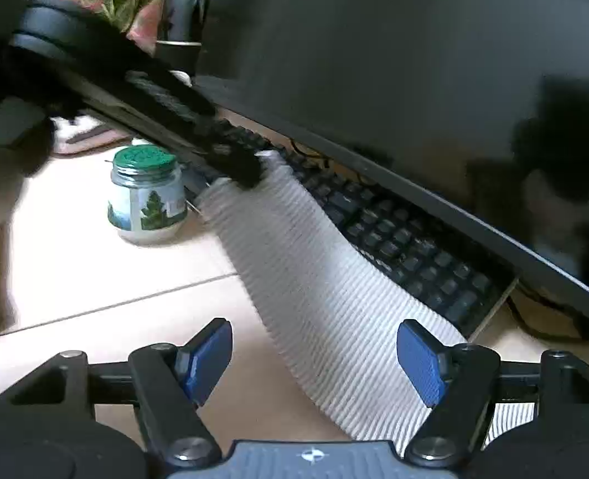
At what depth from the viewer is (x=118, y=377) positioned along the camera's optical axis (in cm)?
8.7

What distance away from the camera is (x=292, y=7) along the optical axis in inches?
15.67

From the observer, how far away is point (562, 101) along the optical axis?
20.8 cm

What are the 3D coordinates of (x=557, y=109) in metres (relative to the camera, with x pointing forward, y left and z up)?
(0.212, -0.160, 0.079)

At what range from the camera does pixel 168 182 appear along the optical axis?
0.358 metres

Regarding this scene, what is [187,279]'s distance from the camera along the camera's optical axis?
13.50 inches

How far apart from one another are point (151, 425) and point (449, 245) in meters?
0.304

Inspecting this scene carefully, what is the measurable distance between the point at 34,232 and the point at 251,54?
31.7 cm

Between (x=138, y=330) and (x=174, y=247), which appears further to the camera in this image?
(x=174, y=247)

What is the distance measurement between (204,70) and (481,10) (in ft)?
1.397

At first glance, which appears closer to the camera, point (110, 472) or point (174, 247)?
point (110, 472)

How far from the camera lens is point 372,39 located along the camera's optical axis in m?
0.322

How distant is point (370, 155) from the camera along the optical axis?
341mm

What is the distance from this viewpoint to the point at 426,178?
30.1 centimetres

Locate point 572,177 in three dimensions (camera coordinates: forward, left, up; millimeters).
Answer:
(211, -167, 37)

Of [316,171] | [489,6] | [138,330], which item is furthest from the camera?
[316,171]

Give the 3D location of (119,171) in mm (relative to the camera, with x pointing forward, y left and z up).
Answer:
(343, 154, 58)

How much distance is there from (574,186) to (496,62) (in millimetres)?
98

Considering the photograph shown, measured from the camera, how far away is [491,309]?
280 mm

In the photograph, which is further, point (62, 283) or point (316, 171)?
point (316, 171)

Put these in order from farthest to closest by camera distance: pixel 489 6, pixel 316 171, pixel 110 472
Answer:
pixel 316 171, pixel 489 6, pixel 110 472

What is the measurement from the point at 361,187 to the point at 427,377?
302mm

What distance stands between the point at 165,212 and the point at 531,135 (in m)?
0.295
